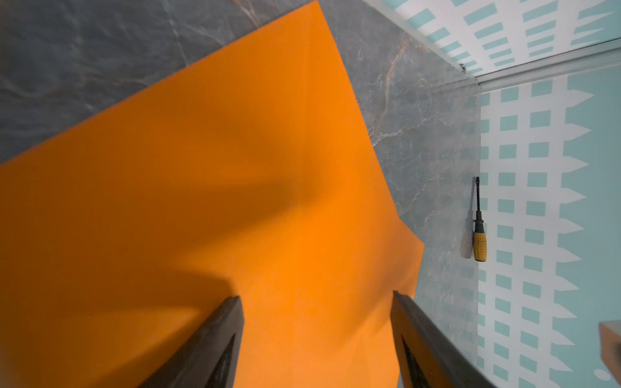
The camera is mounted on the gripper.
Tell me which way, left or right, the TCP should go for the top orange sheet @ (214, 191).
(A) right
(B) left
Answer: (B) left
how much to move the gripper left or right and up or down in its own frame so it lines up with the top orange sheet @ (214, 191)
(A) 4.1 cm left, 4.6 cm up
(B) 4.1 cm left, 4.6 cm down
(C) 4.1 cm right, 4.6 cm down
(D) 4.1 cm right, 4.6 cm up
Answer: (A) 4.1 cm left, 4.6 cm up
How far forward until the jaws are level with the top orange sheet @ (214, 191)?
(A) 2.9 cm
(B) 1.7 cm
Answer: (B) 1.7 cm
